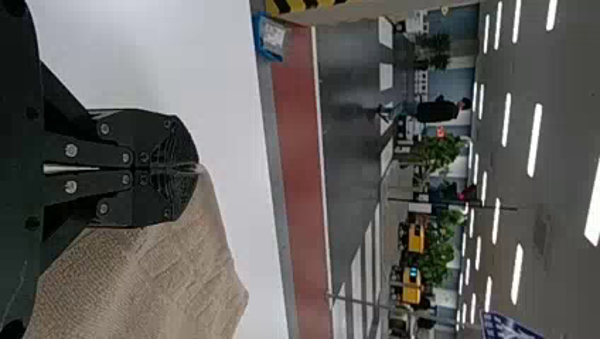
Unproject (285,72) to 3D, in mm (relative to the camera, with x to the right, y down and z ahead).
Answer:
(-115, -733, 2348)

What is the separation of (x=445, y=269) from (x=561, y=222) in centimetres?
608.1

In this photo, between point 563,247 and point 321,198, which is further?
point 563,247

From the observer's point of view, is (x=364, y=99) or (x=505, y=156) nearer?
(x=364, y=99)

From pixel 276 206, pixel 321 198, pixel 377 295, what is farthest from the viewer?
pixel 377 295

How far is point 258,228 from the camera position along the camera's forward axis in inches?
19.13

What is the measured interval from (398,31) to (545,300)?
22.183 feet

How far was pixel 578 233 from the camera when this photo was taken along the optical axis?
362.6 centimetres

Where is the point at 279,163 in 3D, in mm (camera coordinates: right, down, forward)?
(-154, -38, 2303)

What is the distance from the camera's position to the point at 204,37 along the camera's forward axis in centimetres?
35.9

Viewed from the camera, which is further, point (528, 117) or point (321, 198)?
point (528, 117)

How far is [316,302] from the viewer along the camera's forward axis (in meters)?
3.187

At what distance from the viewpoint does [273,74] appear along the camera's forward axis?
2.175m

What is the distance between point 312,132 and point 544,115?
4.325 m

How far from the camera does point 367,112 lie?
204.32 inches

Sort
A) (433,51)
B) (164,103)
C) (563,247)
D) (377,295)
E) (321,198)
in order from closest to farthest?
1. (164,103)
2. (321,198)
3. (563,247)
4. (377,295)
5. (433,51)

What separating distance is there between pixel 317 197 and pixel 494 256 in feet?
23.534

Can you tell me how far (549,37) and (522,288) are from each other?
4.351 meters

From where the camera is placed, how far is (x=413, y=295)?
719.1cm

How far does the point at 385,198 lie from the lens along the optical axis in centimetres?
676.7

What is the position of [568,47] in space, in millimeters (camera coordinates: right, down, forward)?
(3647, -1650, 4134)

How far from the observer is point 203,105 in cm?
36.3

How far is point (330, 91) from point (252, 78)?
3045mm
